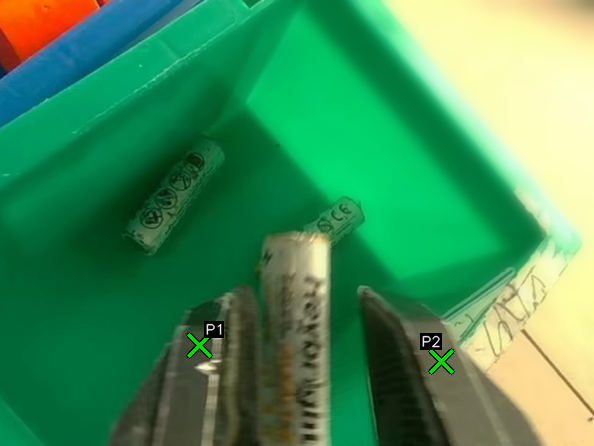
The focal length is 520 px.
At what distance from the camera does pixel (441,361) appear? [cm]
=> 6.9
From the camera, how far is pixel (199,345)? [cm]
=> 7.0
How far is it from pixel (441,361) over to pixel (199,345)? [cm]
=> 3.3
